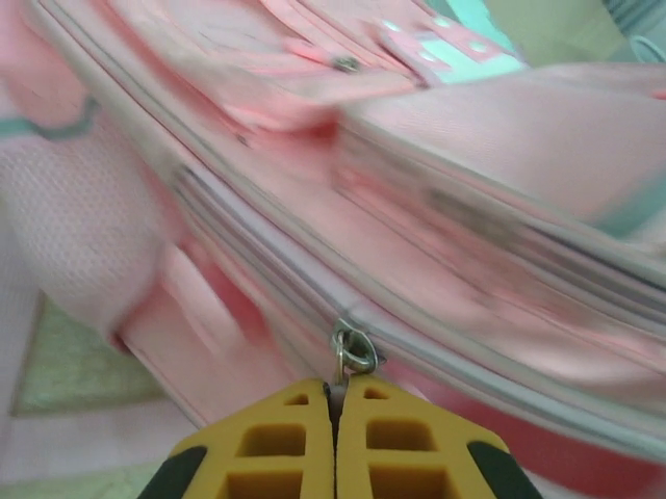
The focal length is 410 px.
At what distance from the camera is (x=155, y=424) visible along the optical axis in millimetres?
204

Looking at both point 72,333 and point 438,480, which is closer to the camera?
point 438,480

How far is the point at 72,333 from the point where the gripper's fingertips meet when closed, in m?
0.17

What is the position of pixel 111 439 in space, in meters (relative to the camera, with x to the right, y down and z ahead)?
(-0.105, 0.091, 0.194)

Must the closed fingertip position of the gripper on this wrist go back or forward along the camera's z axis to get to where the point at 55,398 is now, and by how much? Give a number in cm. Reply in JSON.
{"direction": "forward", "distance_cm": 9.7}

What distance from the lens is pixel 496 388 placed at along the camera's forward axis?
9.2 centimetres

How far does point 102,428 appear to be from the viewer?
0.19m

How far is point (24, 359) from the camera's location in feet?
0.62

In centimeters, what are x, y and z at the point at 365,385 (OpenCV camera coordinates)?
(0.7, 2.8, 8.3)

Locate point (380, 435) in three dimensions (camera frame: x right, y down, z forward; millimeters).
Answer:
(9, 33, 71)

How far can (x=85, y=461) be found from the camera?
0.19m

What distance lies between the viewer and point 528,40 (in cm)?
53.3

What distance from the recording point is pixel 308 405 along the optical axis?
0.250 feet

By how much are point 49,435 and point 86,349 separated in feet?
0.13

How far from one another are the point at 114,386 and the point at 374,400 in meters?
0.17

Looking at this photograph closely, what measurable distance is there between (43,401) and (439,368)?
7.47 inches

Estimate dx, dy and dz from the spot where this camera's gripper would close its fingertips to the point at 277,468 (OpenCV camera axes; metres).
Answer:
(-0.009, -0.003, -0.035)

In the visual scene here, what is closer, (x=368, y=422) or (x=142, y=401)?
(x=368, y=422)

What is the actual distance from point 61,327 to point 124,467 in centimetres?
7.4

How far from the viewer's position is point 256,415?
0.07m

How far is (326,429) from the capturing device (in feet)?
0.22

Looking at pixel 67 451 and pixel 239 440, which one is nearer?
pixel 239 440

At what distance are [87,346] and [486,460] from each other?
20.5 cm

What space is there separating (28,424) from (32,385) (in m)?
0.02
